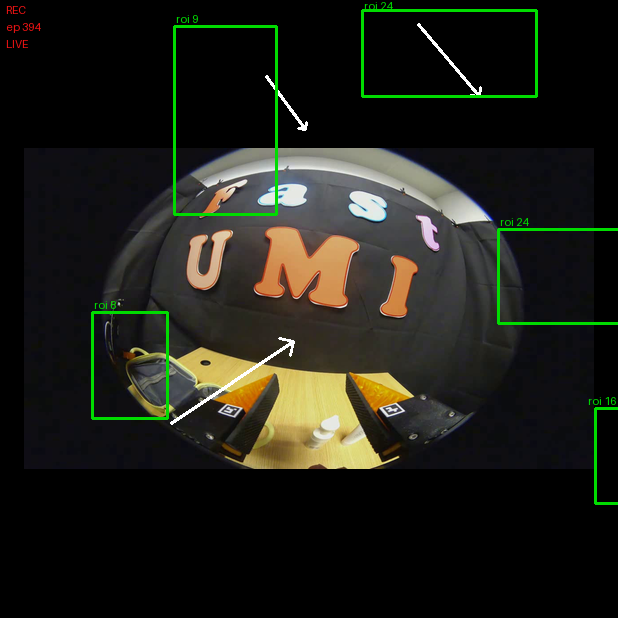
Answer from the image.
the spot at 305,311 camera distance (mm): 544
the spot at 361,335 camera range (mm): 575
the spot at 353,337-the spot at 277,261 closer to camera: spot at 277,261
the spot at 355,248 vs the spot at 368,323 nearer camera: spot at 355,248
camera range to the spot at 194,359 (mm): 497
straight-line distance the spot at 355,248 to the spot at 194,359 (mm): 932
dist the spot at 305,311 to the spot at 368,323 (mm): 267
